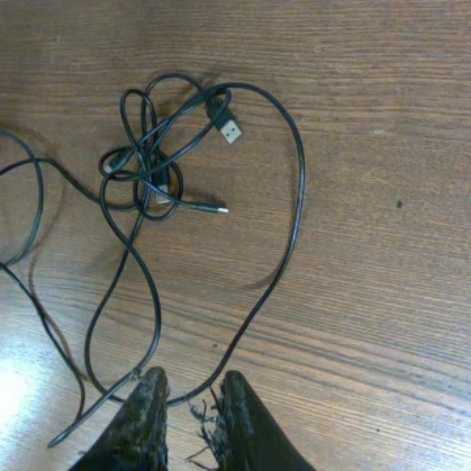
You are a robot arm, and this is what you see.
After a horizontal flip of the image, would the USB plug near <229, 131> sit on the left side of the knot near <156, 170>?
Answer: yes
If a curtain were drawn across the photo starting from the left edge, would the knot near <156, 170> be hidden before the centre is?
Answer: yes
